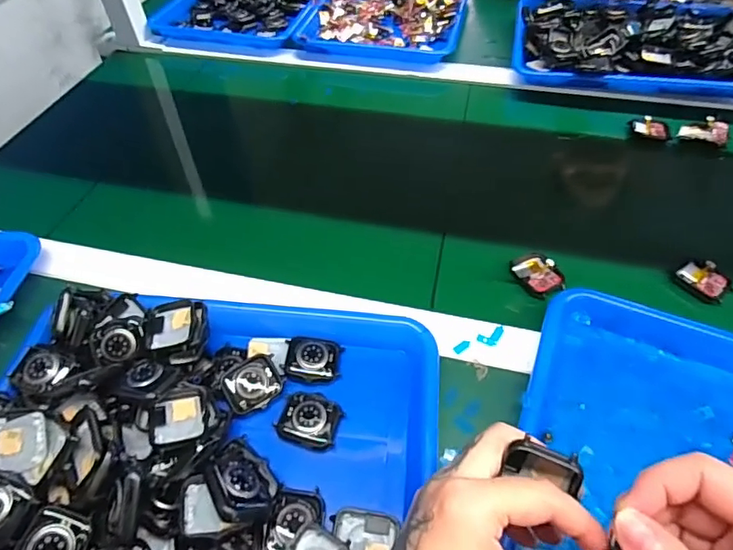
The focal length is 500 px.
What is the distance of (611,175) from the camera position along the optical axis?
102.7 centimetres

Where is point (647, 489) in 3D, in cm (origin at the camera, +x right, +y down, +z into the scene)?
(12.7, 9.6, 23.8)

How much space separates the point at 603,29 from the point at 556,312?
0.463 m

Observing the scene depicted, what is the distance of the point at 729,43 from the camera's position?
0.614m

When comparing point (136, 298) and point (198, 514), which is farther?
point (136, 298)

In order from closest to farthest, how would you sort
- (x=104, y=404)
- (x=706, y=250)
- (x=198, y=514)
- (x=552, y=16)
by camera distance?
(x=198, y=514) < (x=104, y=404) < (x=552, y=16) < (x=706, y=250)

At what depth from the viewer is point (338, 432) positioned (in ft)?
1.256

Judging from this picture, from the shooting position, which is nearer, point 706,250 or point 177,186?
point 177,186

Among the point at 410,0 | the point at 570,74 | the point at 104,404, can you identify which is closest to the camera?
the point at 104,404

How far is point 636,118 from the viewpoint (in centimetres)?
60.0

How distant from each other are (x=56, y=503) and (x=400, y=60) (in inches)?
25.53

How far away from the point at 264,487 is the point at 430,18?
707 mm

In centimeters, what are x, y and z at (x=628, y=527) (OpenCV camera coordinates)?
(11.4, 10.9, 23.0)

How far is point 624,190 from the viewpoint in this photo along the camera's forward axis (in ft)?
4.149

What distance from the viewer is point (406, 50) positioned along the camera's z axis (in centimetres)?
71.1

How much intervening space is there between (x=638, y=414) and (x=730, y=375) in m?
0.084

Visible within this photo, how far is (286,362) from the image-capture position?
0.407m

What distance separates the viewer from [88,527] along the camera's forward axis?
1.045ft

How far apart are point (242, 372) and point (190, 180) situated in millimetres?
665

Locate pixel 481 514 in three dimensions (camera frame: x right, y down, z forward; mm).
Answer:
(50, 103, 230)

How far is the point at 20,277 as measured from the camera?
454mm

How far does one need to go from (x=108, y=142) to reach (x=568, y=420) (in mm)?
751

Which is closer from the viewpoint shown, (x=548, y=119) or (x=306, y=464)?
(x=306, y=464)
